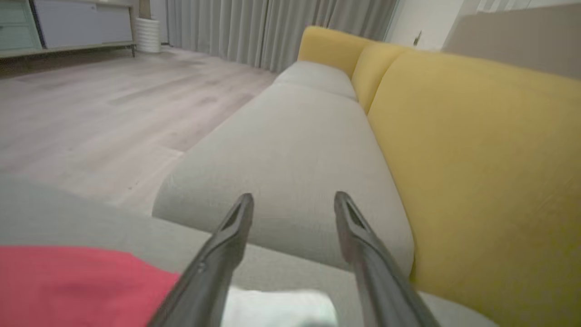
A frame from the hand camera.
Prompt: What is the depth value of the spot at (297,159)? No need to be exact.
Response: 0.56 m

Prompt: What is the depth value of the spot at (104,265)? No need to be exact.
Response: 0.23 m

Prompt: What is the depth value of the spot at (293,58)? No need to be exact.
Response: 3.08 m

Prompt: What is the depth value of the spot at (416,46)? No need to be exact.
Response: 1.64 m

